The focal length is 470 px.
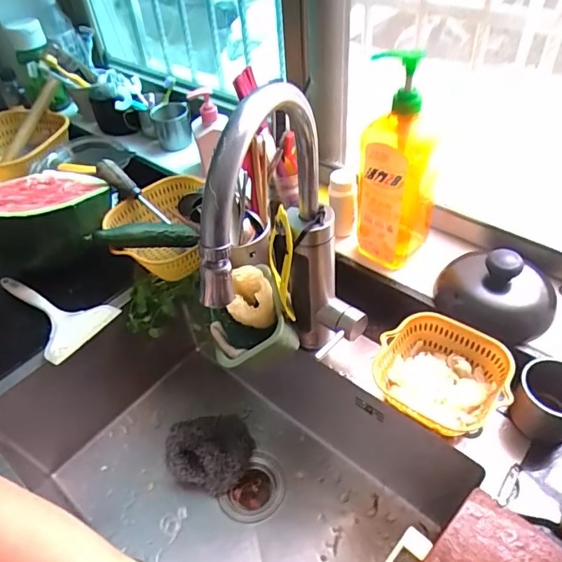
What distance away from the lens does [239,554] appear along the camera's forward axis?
680 mm

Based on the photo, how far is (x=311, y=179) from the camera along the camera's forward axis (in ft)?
1.59

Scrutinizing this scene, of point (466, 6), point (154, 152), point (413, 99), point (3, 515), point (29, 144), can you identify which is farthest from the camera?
point (29, 144)

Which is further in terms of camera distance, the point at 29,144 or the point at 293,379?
the point at 29,144

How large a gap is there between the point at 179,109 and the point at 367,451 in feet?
2.54

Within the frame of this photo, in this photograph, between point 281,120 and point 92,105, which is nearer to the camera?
point 281,120

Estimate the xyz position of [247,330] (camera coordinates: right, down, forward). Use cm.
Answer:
(-4.3, 6.4, 61.3)

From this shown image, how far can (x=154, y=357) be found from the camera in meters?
0.80

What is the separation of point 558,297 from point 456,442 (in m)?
0.23

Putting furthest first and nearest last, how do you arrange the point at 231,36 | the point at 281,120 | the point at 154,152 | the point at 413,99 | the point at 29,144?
the point at 231,36 → the point at 29,144 → the point at 154,152 → the point at 281,120 → the point at 413,99

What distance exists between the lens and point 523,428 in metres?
0.55

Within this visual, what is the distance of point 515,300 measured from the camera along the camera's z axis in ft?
1.96

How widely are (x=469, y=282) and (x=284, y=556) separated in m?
0.47

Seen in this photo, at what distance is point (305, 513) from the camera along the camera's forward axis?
71.3 centimetres

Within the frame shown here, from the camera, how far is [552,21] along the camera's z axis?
2.175 feet

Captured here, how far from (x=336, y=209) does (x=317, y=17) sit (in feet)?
0.87

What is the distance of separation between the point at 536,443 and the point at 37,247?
2.464ft

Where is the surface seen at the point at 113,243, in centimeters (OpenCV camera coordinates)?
(-25.5, -5.7, 71.7)

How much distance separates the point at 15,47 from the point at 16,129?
0.578 ft

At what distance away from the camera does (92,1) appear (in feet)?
3.39

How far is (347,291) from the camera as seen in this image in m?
0.73

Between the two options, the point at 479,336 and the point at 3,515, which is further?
the point at 479,336

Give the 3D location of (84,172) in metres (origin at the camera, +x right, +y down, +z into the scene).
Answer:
(-0.354, -0.195, 0.849)
